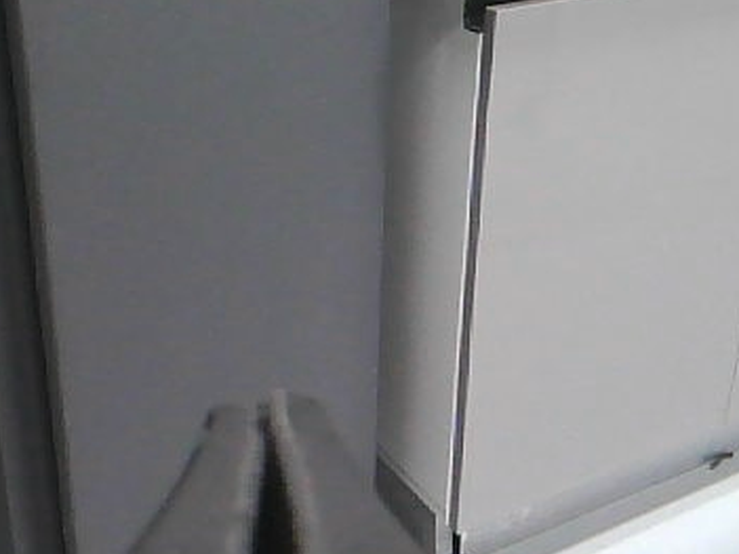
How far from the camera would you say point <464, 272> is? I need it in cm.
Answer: 118.2 centimeters
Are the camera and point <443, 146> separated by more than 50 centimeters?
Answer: yes
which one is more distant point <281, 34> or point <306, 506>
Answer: point <281, 34>
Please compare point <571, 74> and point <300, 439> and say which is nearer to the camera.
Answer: point <300, 439>
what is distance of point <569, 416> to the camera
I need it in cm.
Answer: 138.7 centimeters
